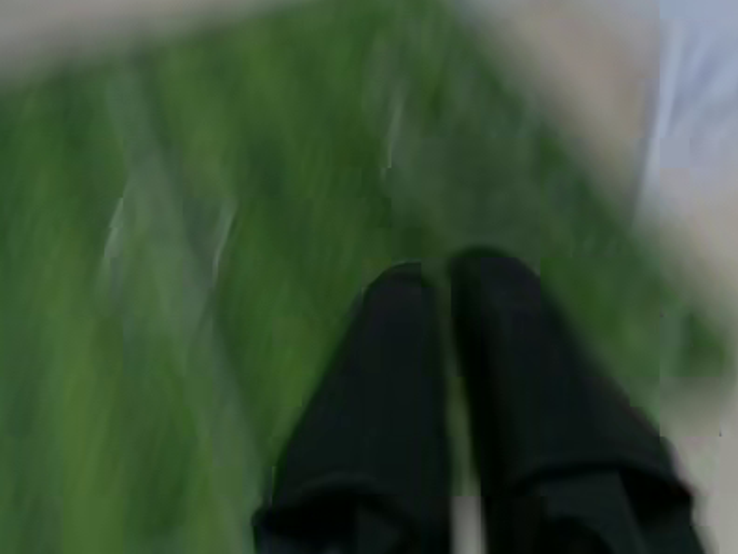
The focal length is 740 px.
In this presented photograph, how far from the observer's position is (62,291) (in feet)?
0.66

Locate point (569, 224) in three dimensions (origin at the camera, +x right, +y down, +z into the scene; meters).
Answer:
(0.054, -0.014, 0.196)

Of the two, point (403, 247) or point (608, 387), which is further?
point (403, 247)

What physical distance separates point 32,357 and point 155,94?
0.328 feet

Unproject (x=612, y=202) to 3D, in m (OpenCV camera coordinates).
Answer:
(0.067, -0.020, 0.197)

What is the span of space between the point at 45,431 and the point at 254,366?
5.0 cm

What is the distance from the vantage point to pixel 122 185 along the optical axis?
0.735 ft

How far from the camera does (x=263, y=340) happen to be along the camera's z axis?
190 millimetres

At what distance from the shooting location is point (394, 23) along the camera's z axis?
0.26 meters

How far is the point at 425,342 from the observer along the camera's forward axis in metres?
0.07

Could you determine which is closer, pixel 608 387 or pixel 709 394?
pixel 608 387

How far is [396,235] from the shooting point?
20.3cm

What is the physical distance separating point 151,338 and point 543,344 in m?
0.14

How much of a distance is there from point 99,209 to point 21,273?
28mm

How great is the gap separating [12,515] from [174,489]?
0.04 m

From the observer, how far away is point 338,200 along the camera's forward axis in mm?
214

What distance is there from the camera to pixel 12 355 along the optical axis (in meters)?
0.19

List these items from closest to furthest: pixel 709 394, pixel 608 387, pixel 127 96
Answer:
pixel 608 387 < pixel 709 394 < pixel 127 96

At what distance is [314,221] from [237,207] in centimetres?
2.4

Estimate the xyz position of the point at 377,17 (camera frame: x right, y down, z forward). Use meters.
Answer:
(0.003, -0.093, 0.260)

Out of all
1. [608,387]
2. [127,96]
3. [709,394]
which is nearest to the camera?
[608,387]

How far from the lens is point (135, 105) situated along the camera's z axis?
24.4cm

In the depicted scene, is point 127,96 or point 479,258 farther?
point 127,96
